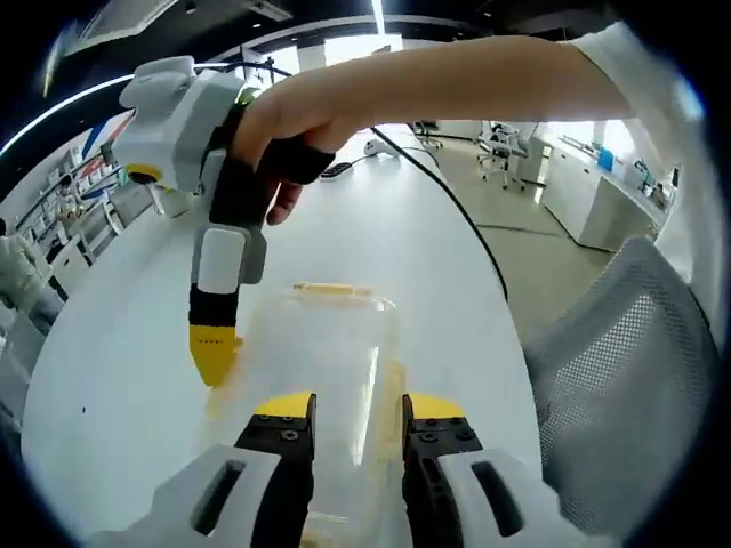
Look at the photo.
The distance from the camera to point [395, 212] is 42.1 cm.
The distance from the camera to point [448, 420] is 8.4 cm.
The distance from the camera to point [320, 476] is 14.2 cm.
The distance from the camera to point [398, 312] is 26.0 cm.
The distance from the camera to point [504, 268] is 148.3 cm.
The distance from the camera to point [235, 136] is 8.5 cm.
